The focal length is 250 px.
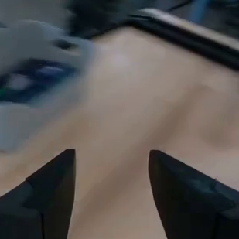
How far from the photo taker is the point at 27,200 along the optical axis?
60 millimetres

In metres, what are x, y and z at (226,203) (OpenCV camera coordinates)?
(0.026, 0.021, 0.065)

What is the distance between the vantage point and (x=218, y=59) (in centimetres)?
61.8

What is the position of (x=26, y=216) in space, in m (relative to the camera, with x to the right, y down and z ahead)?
(-0.020, 0.021, 0.051)

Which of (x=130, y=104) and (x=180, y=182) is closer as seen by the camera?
(x=180, y=182)

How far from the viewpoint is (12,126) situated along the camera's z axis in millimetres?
296

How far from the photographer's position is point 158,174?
0.095 meters

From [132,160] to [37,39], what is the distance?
0.838 feet

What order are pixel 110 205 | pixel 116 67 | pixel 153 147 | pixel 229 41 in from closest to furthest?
pixel 110 205
pixel 153 147
pixel 116 67
pixel 229 41

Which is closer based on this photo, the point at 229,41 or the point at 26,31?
the point at 26,31

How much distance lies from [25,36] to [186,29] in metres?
0.456

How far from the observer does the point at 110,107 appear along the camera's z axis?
41.1 cm

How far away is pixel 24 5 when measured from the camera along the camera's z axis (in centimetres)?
307.9

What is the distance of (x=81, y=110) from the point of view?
391 millimetres

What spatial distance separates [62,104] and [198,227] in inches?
12.80

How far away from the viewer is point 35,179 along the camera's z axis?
0.239ft

